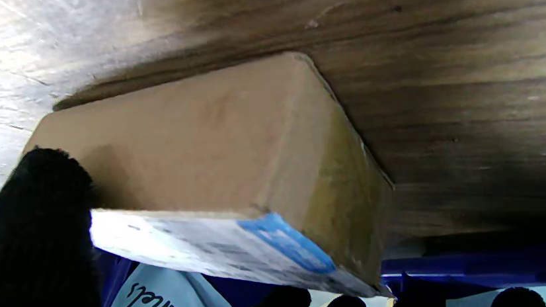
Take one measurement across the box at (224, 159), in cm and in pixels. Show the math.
Physical size ~ 13.4 cm
Edge pixels: (34, 133), (390, 183)
Size in the image = sqrt((390 - 34)**2 + (183 - 133)**2) = 359 px
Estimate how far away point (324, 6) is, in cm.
7.4
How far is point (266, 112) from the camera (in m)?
0.071
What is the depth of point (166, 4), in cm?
8.4
